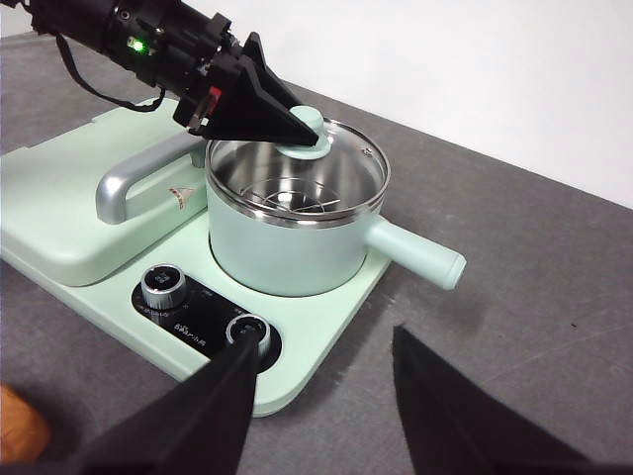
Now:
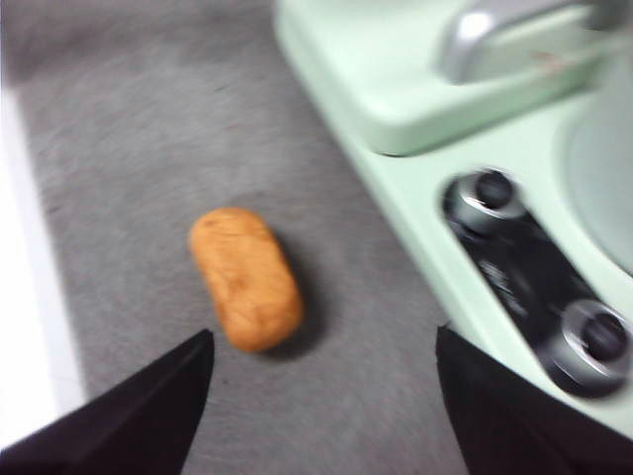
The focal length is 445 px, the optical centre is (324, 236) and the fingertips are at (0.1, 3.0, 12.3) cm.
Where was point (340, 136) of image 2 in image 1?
[49, 286]
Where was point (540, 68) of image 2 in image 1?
[176, 197]
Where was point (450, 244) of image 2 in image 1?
[153, 327]
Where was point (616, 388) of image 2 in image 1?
[272, 357]
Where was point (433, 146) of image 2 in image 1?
[121, 268]
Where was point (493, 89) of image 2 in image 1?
[145, 219]
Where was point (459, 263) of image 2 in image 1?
[164, 336]
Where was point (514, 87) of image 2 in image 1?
[162, 213]
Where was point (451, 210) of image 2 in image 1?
[145, 303]
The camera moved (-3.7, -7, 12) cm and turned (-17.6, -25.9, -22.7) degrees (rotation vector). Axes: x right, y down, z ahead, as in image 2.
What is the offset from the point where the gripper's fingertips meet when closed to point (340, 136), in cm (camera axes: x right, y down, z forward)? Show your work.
In image 1: (49, 286)
Lens distortion: small
Without the rotation = (49, 286) rotated by (17.6, 25.9, 22.7) degrees = (297, 90)
Shift in y = 90 − 136 = -46 px
Pixels from centre = 90 − 236 = -146 px
Depth = (focal length × move down − pixels from centre × move ahead) / shift = (445 × (-7) − (-146) × 12) / (-46) = (-3115 − (-1752)) / (-46) = -1363 / (-46) = 29.6 cm
Right of the camera = (x − centre x) × depth / focal length = (340 − 324) × 29.6 / 445 = 1.1 cm
Down from the camera = (y − centre y) × depth / focal length = (136 − 236) × 29.6 / 445 = -6.7 cm
Offset = (right, down, depth) − fingertips = (1.1, -6.7, 29.6) − (0.1, 3.0, 12.3) = (1.0, -9.7, 17.3) cm
Between the fingers? no
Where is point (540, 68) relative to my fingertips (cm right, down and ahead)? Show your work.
In image 1: (176, 197)
Lens distortion: small
Without the rotation = (176, 197) rotated by (17.6, 25.9, 22.7) degrees = (432, 38)
Shift in x = 432 − 540 = -108 px
Pixels from centre = 432 − 324 = 108 px
Depth = (focal length × move right − pixels from centre × move ahead) / shift = (445 × (-3.7) − 108 × 12) / (-108) = (-1646.5 − 1296) / (-108) = -2942.5 / (-108) = 27.2 cm
Right of the camera ≈ 13.1 cm
Down from the camera ≈ -10.2 cm
Offset = (right, down, depth) − fingertips = (13.1, -10.2, 27.2) − (0.1, 3.0, 12.3) = (13.0, -13.2, 14.9) cm
Between the fingers? no
